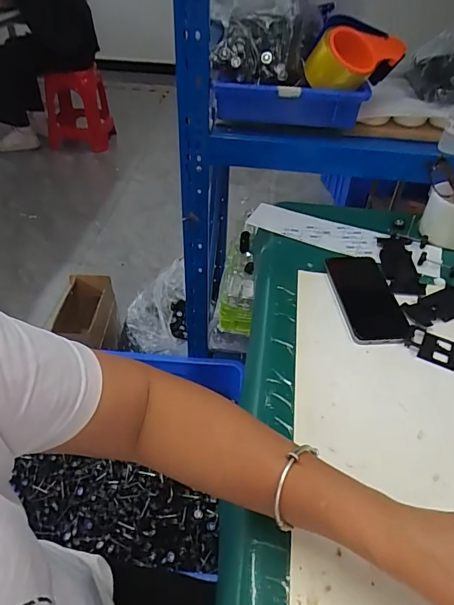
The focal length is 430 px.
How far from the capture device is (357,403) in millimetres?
459

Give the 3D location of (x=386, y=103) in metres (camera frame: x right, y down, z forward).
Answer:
(0.271, -0.340, 0.737)

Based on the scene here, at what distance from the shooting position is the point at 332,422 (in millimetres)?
439

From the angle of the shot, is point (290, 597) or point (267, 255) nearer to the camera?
point (290, 597)

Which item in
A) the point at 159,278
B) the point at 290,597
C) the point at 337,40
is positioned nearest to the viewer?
the point at 290,597

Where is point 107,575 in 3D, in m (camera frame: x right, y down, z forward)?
(-0.132, 0.302, 0.479)

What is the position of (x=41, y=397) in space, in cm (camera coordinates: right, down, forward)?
(-11.3, 5.8, 26.3)

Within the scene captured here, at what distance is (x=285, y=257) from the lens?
65.4cm

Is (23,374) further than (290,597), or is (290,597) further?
(290,597)

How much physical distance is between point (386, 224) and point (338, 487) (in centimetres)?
50.6

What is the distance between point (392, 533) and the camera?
11.05 inches

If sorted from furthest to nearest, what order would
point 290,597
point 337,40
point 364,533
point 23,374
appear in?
1. point 337,40
2. point 290,597
3. point 364,533
4. point 23,374

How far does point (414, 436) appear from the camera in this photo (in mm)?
429

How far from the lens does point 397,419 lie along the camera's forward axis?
44.4 centimetres

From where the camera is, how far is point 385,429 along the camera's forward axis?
0.436 m

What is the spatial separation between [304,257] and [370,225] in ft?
0.460

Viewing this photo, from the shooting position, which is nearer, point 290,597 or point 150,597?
point 290,597

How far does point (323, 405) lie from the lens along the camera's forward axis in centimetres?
44.9

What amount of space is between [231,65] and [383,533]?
0.676 metres

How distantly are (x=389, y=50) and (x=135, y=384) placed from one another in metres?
0.643

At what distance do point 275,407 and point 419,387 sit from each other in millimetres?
163

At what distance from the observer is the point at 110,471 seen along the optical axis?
97.2cm

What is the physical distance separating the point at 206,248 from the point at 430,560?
66.1cm
